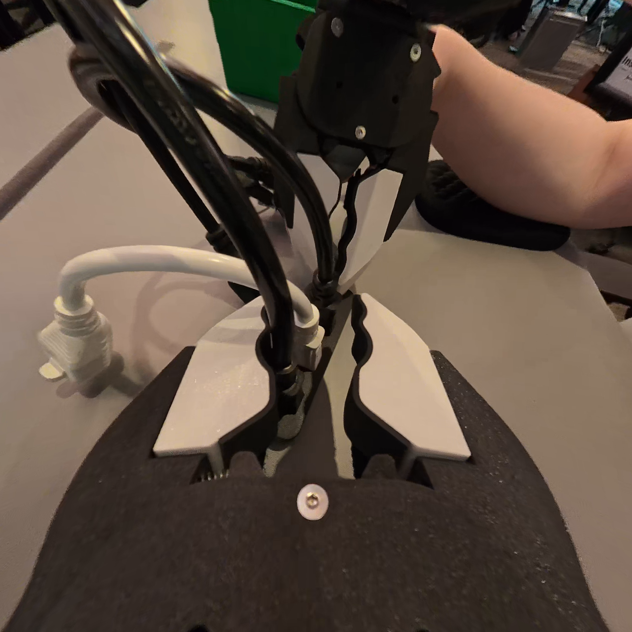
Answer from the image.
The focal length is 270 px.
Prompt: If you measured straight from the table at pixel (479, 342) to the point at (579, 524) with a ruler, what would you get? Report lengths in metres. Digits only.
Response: 0.130

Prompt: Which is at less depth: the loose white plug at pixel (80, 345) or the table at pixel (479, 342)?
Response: loose white plug

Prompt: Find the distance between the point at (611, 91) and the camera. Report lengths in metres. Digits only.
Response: 0.555

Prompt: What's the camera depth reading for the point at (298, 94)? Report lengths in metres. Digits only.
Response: 0.133

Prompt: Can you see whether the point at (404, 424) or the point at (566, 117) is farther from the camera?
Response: point at (566, 117)

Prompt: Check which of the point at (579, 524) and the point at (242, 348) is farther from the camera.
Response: point at (579, 524)

